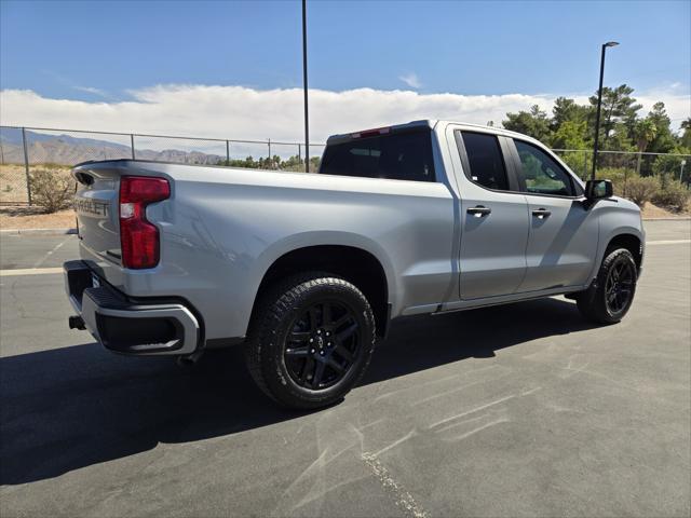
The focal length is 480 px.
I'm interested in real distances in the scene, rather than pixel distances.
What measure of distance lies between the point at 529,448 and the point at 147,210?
2467 millimetres

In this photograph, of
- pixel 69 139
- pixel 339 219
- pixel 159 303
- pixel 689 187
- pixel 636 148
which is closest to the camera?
pixel 159 303

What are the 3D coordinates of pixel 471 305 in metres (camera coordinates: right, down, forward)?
(1.03, 0.39, 3.95)

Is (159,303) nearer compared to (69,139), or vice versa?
(159,303)

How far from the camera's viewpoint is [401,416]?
309 centimetres

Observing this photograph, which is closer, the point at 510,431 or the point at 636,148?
the point at 510,431

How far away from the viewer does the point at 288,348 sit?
3.00m

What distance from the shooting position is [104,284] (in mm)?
2967

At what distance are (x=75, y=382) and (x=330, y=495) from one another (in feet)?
7.64

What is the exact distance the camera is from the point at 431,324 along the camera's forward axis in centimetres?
529

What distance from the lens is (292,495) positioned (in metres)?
2.29

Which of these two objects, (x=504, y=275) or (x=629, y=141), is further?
(x=629, y=141)

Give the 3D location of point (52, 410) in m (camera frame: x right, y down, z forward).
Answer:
(-1.91, 0.99, 3.13)

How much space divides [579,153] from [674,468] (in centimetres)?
2586

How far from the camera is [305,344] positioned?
3.08 metres

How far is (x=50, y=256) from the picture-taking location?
948 cm

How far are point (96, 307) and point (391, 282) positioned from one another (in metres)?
1.83

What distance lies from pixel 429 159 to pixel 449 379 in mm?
1721

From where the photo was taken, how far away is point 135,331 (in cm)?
248

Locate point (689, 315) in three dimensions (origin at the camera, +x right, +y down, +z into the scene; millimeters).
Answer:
(4061, 669, 5684)

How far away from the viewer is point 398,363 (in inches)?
160

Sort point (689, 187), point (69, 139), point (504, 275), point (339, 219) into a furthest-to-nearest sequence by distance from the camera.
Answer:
point (689, 187) → point (69, 139) → point (504, 275) → point (339, 219)

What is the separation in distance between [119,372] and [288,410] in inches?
61.1
